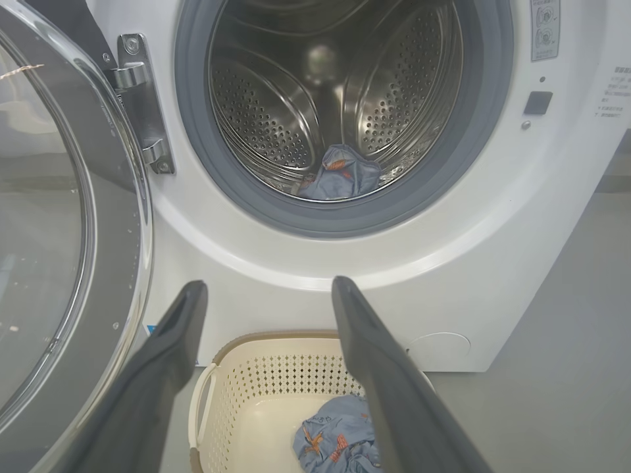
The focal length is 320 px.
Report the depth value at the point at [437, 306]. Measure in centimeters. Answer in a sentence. Measured from the camera, the point at [437, 306] is 48.3 centimetres away.
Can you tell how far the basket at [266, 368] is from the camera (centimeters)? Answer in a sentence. From the viewpoint of this photo, the basket at [266, 368] is 51.5 centimetres away.
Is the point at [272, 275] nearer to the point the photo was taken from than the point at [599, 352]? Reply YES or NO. YES
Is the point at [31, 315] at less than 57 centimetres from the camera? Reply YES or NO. YES
